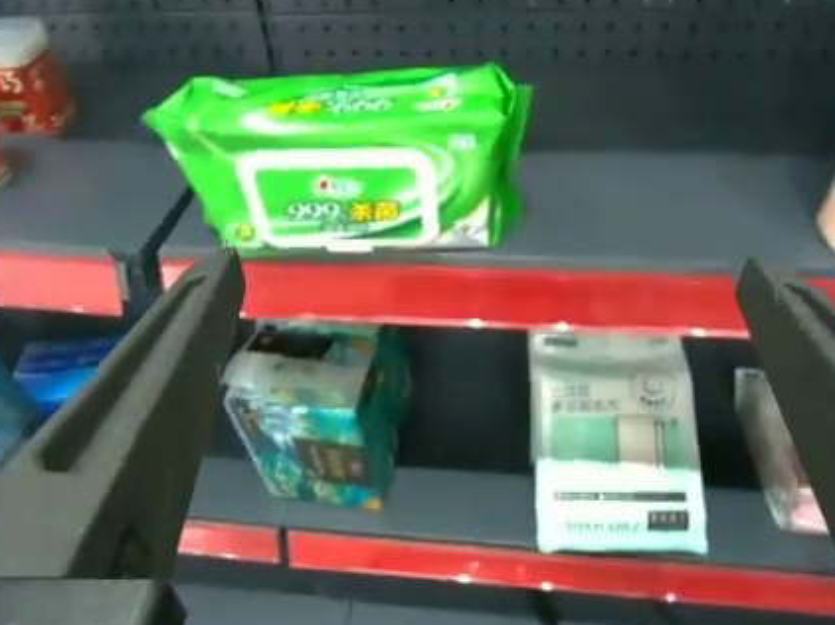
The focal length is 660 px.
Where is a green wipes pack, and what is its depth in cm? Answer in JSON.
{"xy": [341, 163], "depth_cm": 36.1}
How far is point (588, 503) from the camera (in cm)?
66.3
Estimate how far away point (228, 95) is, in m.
0.37
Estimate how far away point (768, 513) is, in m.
0.70
